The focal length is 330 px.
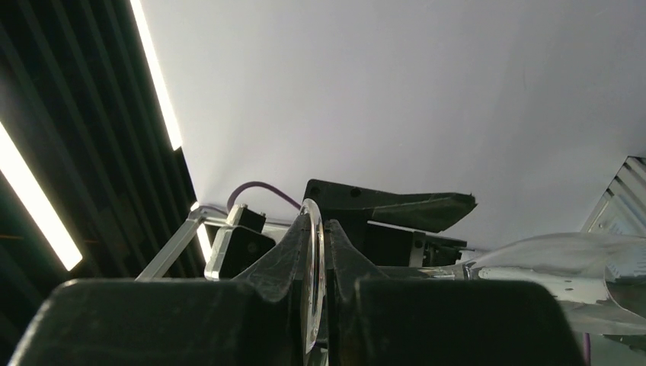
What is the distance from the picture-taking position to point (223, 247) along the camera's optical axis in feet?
0.781

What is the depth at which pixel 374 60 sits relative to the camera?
58.2cm

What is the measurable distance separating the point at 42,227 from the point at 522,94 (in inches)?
75.69

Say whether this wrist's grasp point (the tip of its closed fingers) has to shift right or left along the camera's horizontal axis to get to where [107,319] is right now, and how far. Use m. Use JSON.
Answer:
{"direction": "left", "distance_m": 0.018}

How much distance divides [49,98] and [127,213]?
0.761 meters

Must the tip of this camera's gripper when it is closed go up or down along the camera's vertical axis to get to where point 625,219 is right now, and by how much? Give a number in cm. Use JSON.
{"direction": "down", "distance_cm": 4.6}

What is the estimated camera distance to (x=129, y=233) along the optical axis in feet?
6.681

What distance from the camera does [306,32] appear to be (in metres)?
0.576

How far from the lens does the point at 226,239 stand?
24.0 cm

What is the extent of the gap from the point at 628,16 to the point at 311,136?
537 mm

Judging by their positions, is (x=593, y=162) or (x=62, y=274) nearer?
(x=593, y=162)

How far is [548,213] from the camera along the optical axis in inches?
27.25

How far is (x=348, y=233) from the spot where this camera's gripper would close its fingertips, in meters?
0.097

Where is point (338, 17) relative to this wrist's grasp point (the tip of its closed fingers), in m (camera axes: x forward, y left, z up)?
(0.403, -0.026, 0.296)

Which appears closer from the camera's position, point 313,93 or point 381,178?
point 313,93

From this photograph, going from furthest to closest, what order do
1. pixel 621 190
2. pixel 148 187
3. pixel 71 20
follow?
pixel 148 187, pixel 71 20, pixel 621 190

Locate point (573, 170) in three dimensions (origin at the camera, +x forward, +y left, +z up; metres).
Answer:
(0.625, -0.476, 0.026)

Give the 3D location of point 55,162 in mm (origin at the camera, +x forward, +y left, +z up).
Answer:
(1544, 1277, 100)

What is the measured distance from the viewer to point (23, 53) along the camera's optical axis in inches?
55.00

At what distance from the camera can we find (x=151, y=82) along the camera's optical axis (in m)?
2.070

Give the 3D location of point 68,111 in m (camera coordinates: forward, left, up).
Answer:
(1.563, 1.227, 0.346)

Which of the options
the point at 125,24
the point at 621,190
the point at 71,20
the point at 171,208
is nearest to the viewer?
the point at 621,190

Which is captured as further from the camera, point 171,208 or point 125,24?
point 171,208

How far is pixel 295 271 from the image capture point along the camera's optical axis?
82 mm

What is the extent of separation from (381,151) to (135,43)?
1.907 m

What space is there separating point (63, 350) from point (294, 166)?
0.726 meters

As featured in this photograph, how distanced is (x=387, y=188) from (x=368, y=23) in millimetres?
342
